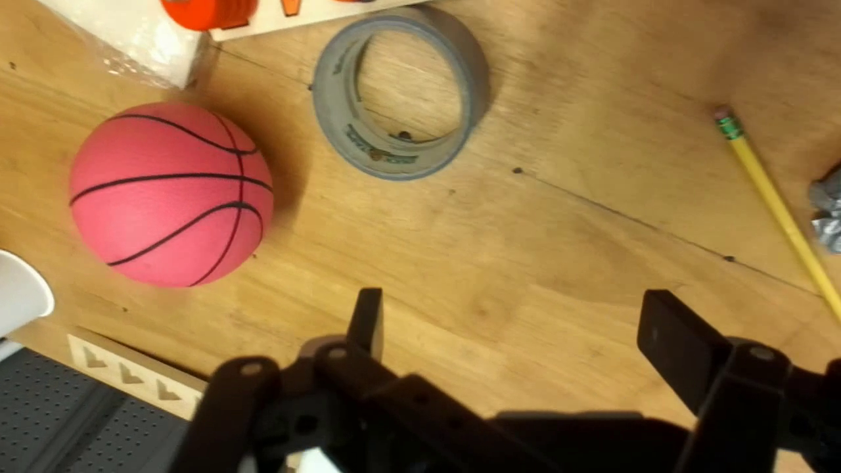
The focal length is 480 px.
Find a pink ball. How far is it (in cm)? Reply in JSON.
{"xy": [172, 195], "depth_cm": 27.5}
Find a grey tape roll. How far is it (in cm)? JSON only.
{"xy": [401, 95], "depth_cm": 30.7}
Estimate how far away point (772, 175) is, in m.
0.27
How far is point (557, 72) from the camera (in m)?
0.28
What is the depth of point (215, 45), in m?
0.32
